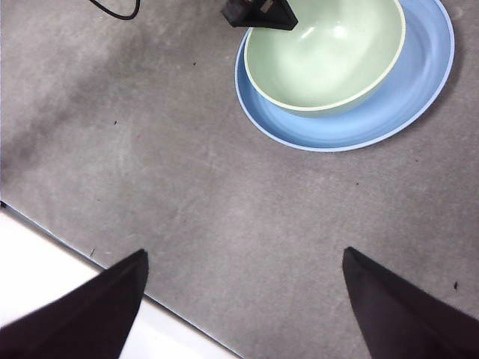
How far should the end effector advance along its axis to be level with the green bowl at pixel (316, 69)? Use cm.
approx. 25.9 centimetres

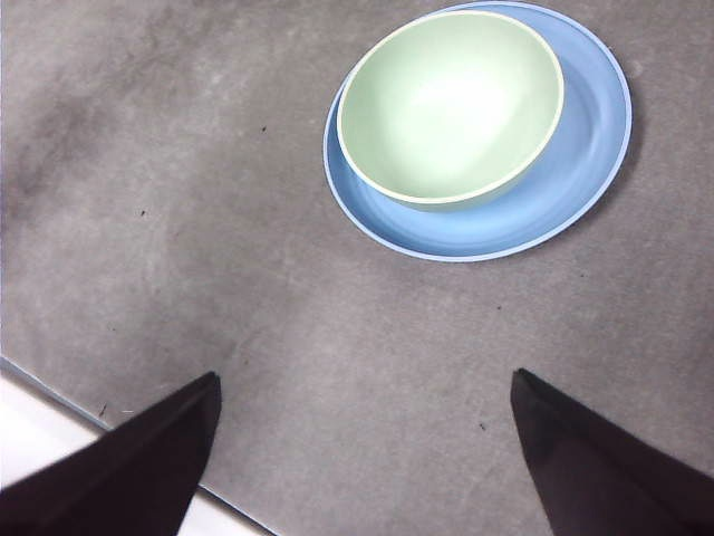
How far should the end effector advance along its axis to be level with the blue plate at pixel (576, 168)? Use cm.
approx. 22.2 centimetres

